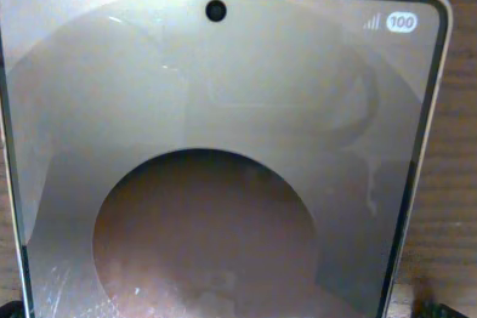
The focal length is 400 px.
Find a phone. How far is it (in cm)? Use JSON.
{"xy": [216, 98], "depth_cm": 7.4}
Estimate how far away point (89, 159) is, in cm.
7.8
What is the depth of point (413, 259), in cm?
8.9
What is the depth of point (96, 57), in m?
0.072
